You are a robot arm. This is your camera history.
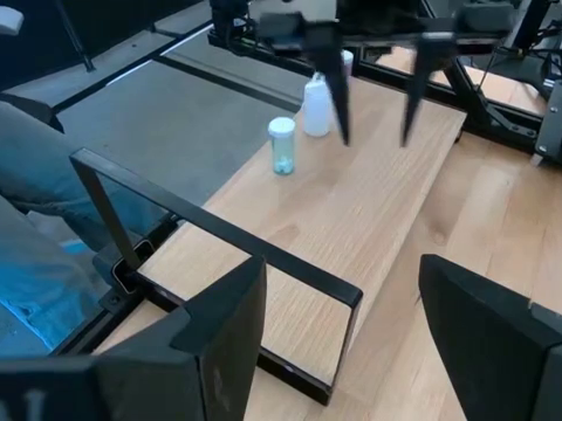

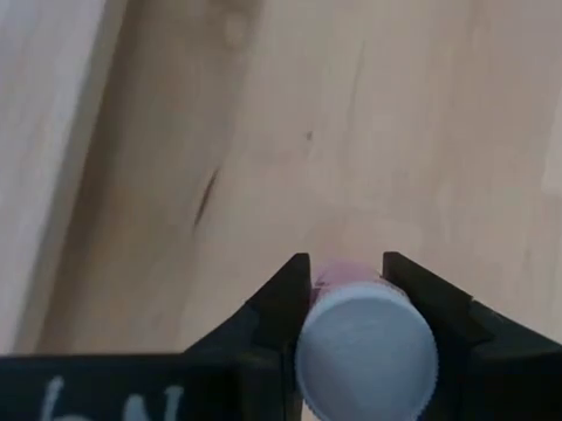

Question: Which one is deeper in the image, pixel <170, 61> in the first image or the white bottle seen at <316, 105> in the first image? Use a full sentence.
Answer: Between pixel <170, 61> in the first image and the white bottle seen at <316, 105> in the first image, the one that lies farther from the camera is pixel <170, 61> in the first image.

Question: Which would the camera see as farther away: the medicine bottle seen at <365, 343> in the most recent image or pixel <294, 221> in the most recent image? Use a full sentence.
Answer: Of the two, the medicine bottle seen at <365, 343> in the most recent image and pixel <294, 221> in the most recent image, the farther is pixel <294, 221> in the most recent image.

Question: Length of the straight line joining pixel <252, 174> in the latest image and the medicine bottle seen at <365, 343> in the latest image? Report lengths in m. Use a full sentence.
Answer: distance from pixel <252, 174> in the latest image to the medicine bottle seen at <365, 343> in the latest image is roughly 0.1 meters

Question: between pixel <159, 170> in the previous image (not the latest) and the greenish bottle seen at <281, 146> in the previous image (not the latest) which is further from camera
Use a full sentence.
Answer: Ranking pixel <159, 170> in the previous image (not the latest) and the greenish bottle seen at <281, 146> in the previous image (not the latest) by depth, the farther comes out as pixel <159, 170> in the previous image (not the latest).

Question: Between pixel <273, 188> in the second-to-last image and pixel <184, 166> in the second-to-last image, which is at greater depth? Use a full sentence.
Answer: Measured from the camera, the farther of pixel <273, 188> in the second-to-last image and pixel <184, 166> in the second-to-last image is pixel <184, 166> in the second-to-last image.

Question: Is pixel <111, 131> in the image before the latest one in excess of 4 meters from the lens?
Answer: Nope.

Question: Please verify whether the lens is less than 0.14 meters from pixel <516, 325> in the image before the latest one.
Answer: Yep.

